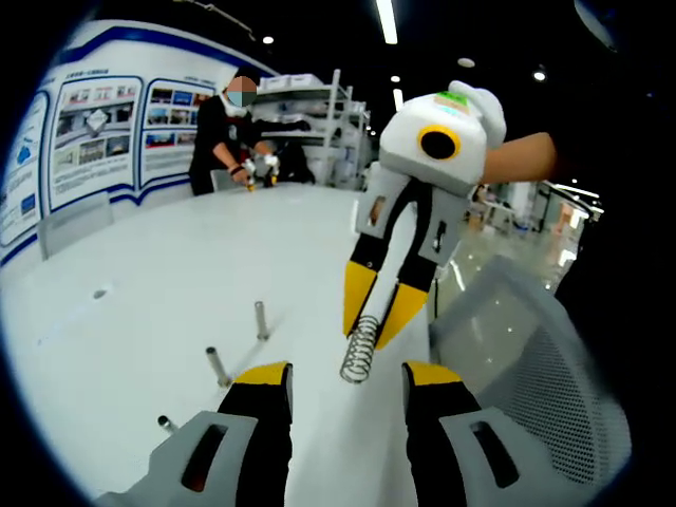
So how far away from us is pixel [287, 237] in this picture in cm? 62.4 centimetres
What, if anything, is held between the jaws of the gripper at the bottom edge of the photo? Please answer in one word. Nothing
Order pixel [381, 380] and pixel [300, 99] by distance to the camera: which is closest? Pixel [381, 380]
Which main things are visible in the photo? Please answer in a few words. Grippers, a spring, metal pins, a table, chairs, shelves, wall posters and a masked person
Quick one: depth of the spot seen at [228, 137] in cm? 117.1 centimetres
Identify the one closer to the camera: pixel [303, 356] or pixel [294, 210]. Pixel [303, 356]
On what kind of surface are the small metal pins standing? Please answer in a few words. A white tabletop
